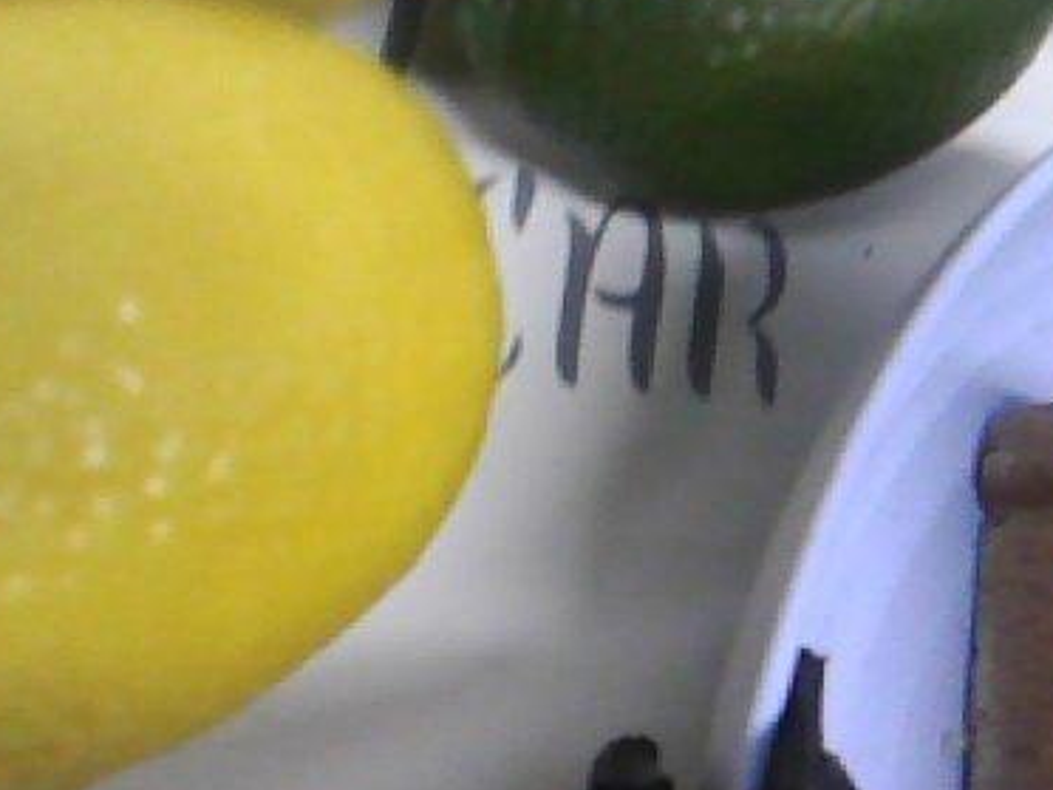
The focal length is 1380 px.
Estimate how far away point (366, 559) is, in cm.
11.1
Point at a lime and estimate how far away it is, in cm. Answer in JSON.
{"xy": [737, 60], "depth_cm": 15.5}
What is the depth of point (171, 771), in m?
0.14
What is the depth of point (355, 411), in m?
0.10
